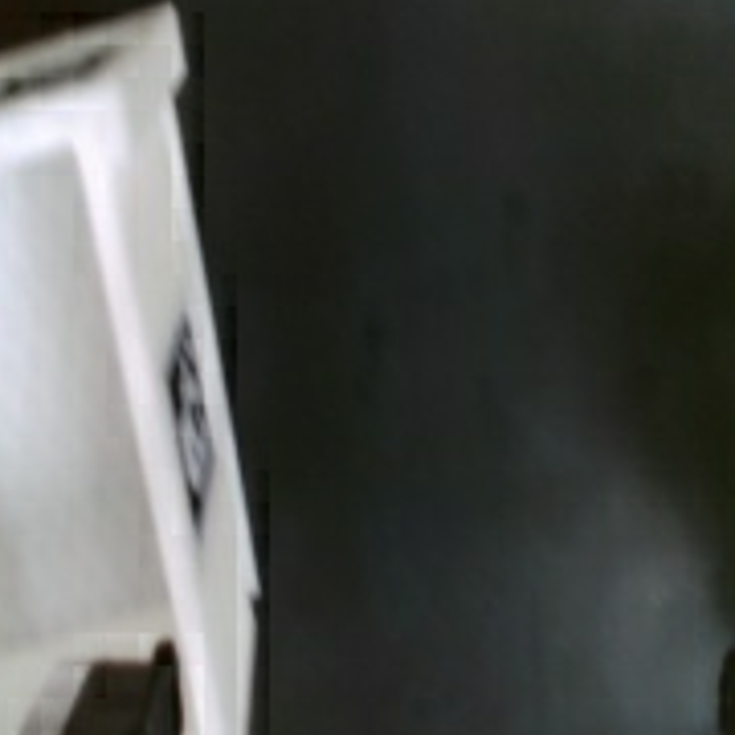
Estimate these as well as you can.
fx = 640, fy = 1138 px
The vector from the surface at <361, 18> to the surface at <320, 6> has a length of 0.009 m.
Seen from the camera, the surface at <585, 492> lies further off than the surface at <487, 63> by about 0.027 m.
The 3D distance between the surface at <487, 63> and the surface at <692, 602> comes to 0.109 m.
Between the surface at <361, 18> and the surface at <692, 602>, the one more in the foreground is the surface at <361, 18>.
